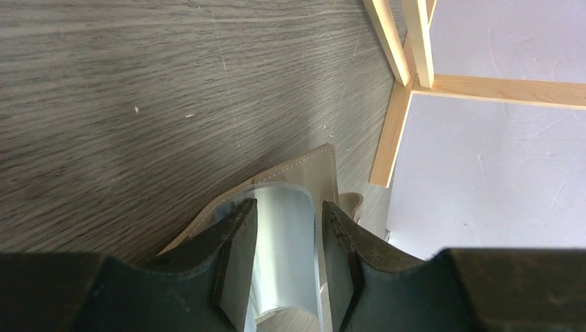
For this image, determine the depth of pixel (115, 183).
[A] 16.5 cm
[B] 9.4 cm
[B]
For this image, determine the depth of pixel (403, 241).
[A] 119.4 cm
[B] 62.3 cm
[B]
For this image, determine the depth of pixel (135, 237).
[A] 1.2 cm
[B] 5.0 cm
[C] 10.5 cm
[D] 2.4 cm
[C]
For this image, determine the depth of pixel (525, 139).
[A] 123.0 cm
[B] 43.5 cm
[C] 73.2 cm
[B]
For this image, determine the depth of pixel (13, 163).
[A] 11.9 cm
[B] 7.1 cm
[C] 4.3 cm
[B]
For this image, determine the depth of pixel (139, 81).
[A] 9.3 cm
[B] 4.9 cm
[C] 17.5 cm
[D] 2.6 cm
[A]
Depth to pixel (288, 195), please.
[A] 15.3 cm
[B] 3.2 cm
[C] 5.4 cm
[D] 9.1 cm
[A]
